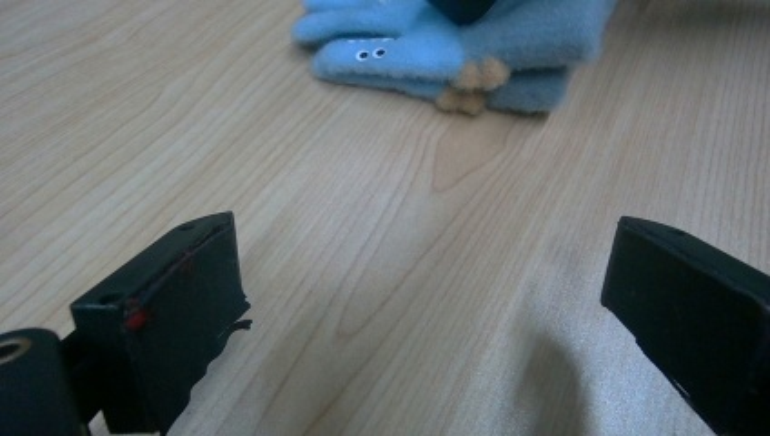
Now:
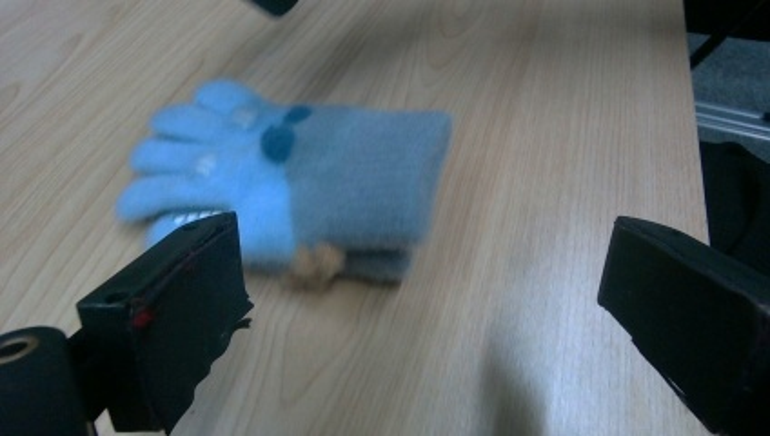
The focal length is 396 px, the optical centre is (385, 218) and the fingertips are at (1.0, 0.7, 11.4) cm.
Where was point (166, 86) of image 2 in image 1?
out of view
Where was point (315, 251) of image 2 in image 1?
[483, 64]
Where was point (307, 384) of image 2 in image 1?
[457, 180]
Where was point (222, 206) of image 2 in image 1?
[393, 32]
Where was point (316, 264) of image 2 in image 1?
[483, 75]
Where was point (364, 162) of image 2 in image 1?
out of view
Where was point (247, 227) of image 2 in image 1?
[416, 49]
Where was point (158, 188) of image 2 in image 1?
[334, 15]
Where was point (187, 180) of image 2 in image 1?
[364, 8]
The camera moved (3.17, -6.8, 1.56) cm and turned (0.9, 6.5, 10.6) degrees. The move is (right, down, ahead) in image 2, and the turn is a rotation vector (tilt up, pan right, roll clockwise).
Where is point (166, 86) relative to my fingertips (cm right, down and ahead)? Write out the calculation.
Same point in image 1: out of view, so can't triangulate
Estimated depth ~ 21.5 cm
Right of the camera ~ -12.0 cm
Down from the camera ~ -7.3 cm
From the fingertips = (right, down, depth) - fingertips = (-12.0, -7.3, 21.5) - (1.0, 0.7, 11.4) = (-13.0, -8.0, 10.1) cm
Would closing now pinch that exact spot? no
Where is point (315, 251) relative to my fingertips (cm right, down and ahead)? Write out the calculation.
Same point in image 1: (483, 64)
Lens distortion: small
Corrected for the turn = (483, 64) rotated by (-0.9, -6.5, -10.6) degrees = (408, 63)
Shift in y = 63 - 251 = -188 px
Pixels from centre = 63 - 218 = -155 px
Depth = (focal length * move down - pixels from centre * move ahead) / shift = (396 * (-6.8) - (-155) * 1.56) / (-188) = (-2692.8 - (-241.8)) / (-188) = -2451 / (-188) = 13.0 cm
Right of the camera = (x - centre x) * depth / focal length = (315 - 385) * 13.0 / 396 = -2.3 cm
Down from the camera = (y - centre y) * depth / focal length = (251 - 218) * 13.0 / 396 = 1.1 cm
From the fingertips = (right, down, depth) - fingertips = (-2.3, 1.1, 13.0) - (1.0, 0.7, 11.4) = (-3.3, 0.4, 1.6) cm
Would closing now pinch that exact spot? maybe
